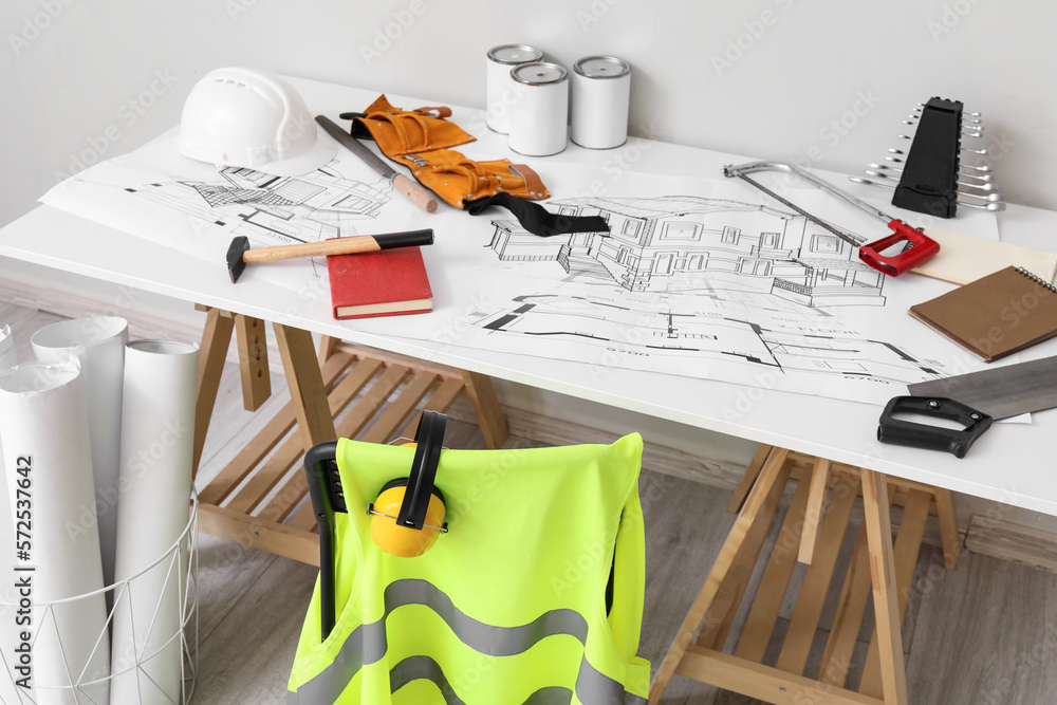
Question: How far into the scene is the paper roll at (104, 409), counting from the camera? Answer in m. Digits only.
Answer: 1.964

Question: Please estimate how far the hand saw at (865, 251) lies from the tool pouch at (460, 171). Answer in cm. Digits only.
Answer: 60.9

